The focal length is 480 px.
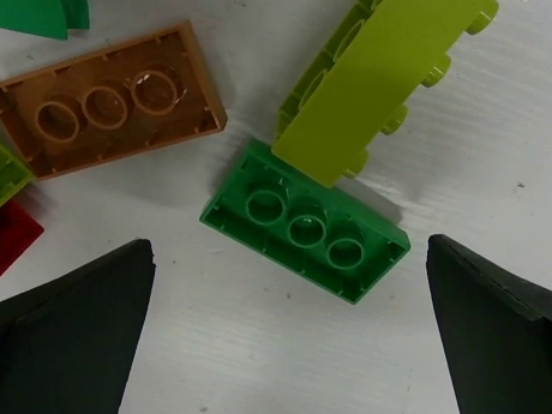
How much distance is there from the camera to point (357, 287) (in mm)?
170

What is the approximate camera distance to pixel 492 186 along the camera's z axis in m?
0.156

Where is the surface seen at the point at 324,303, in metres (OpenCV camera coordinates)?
(0.019, 0.038, 0.189)

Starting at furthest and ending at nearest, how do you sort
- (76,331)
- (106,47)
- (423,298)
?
(423,298) → (106,47) → (76,331)

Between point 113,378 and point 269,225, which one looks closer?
point 113,378

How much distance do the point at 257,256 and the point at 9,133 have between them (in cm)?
8.9

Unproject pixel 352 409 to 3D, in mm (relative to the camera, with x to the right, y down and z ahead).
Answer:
(36, 95, 224)

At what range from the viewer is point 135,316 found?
137 millimetres

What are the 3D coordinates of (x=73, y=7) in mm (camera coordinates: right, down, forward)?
(-54, -53, 128)

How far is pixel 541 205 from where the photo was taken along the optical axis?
0.159m

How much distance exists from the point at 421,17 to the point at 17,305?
0.103m

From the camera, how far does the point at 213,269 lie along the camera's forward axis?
183 millimetres

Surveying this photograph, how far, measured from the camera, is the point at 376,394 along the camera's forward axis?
21.7 centimetres

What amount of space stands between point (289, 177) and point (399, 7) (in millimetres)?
61

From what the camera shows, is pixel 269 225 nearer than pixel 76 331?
No

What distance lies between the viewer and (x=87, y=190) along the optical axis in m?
0.168

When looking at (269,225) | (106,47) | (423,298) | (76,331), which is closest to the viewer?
(76,331)

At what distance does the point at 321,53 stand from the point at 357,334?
117 millimetres

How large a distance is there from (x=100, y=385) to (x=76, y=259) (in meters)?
0.081

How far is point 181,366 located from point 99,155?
0.360ft

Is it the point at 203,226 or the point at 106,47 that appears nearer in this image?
the point at 106,47

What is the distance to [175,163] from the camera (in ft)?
0.524

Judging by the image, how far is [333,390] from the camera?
217 millimetres
